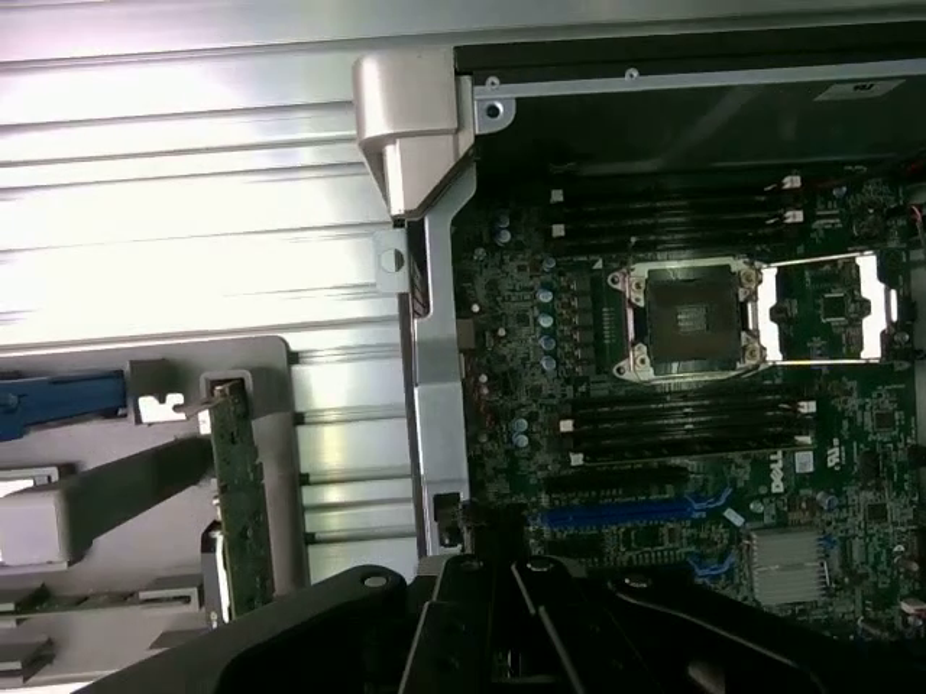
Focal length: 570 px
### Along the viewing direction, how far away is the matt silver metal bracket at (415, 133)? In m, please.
0.201

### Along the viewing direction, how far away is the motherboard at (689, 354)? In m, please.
0.352

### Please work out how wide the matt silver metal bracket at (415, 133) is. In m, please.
0.042

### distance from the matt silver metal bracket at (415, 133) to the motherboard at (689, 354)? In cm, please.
23.2

